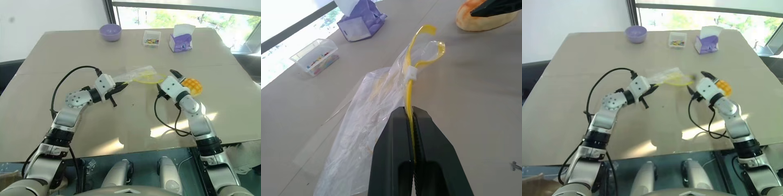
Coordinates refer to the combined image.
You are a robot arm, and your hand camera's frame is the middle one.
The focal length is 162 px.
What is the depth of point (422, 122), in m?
0.074
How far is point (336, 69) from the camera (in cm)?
38.4
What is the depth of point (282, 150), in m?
0.243
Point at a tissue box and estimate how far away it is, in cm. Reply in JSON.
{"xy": [361, 22], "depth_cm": 41.2}
